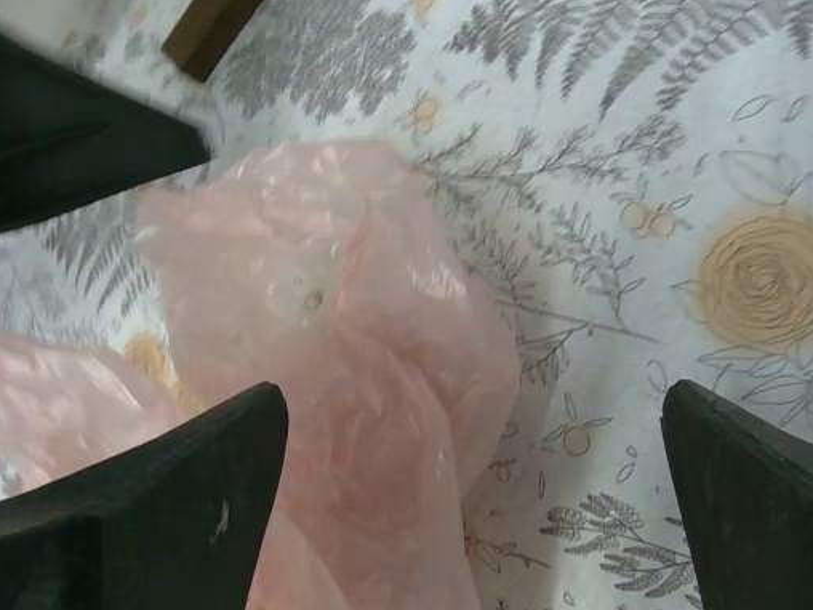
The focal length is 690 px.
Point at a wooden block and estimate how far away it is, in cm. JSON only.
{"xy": [223, 7], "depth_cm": 34.9}
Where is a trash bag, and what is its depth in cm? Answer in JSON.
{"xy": [416, 337], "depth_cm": 21.3}
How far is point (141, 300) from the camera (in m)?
0.352
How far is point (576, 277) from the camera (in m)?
0.237
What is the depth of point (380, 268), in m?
0.216
